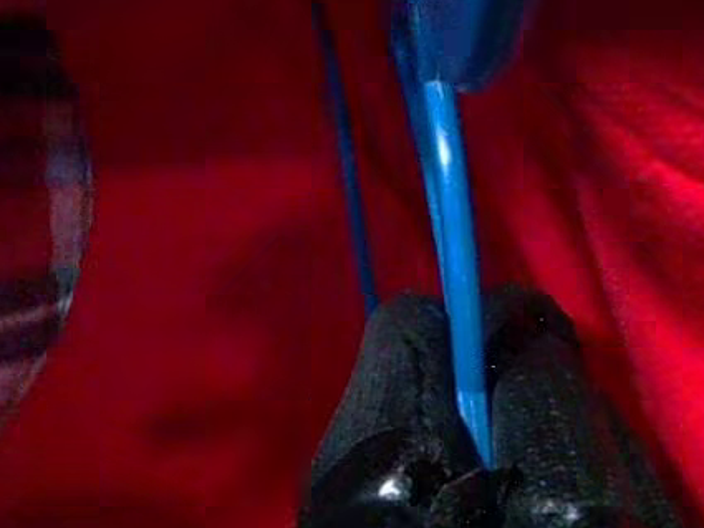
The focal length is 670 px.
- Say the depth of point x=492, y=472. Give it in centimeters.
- 6.4 cm
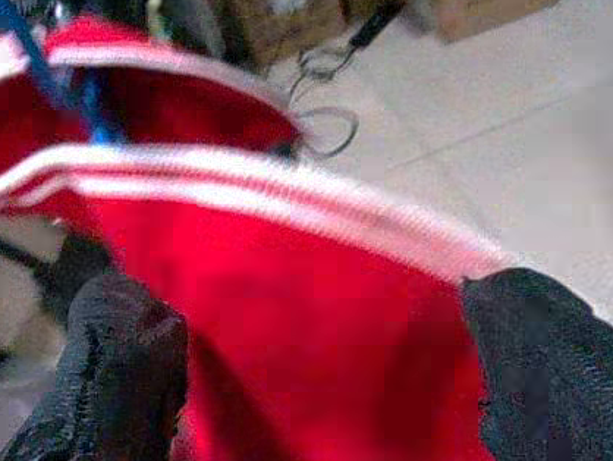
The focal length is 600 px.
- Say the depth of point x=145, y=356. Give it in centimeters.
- 7.6 cm
